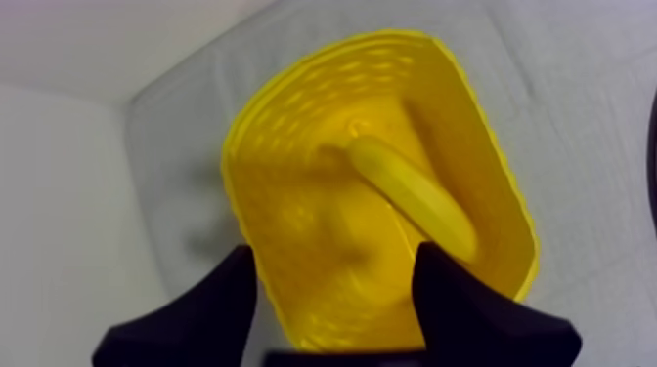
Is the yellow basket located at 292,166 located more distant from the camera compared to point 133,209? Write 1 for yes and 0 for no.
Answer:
0
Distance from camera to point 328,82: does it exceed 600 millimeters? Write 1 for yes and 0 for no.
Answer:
0
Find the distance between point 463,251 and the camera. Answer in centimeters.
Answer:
Point 463,251 sits about 25.6 centimeters away.
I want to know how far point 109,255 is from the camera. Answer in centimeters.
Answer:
The depth is 39.3 centimeters.
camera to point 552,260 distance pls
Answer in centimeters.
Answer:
Approximately 31.2 centimeters.
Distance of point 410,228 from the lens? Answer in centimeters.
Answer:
I'd estimate 34.3 centimeters.
